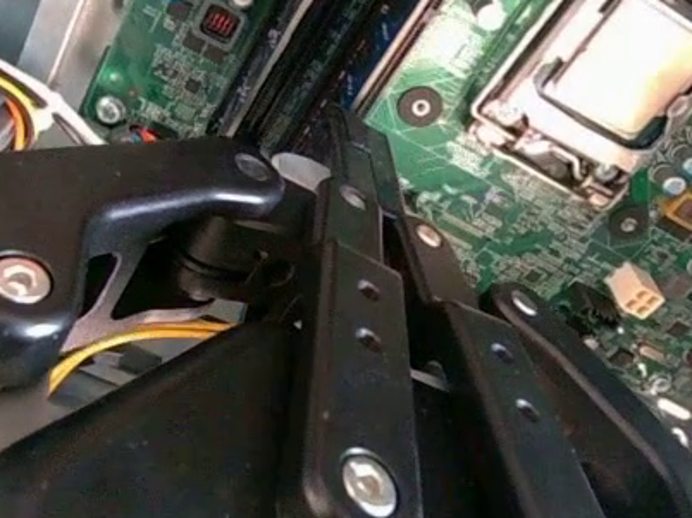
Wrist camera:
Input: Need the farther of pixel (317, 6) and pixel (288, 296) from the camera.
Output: pixel (317, 6)
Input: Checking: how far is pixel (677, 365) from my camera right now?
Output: 0.247 meters
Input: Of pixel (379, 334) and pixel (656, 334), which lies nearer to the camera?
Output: pixel (379, 334)
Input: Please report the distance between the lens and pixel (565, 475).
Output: 0.082 meters
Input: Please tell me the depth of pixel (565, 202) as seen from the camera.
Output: 0.205 meters
